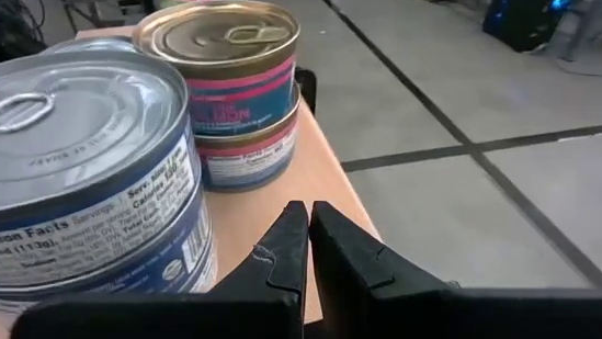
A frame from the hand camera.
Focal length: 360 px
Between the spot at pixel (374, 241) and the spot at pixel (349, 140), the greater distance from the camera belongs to the spot at pixel (349, 140).
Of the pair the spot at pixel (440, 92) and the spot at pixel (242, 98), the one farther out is the spot at pixel (440, 92).
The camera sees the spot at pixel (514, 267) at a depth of 1.32 m.
